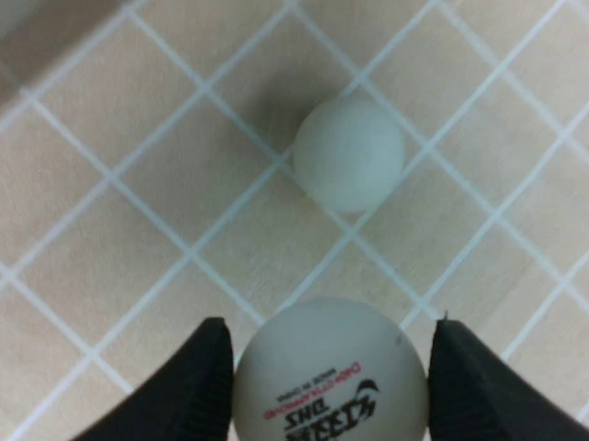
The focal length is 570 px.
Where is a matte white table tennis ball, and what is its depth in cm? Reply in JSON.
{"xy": [329, 375], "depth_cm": 9.7}
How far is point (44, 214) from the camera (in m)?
0.20
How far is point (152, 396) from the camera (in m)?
0.09
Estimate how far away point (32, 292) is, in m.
0.20
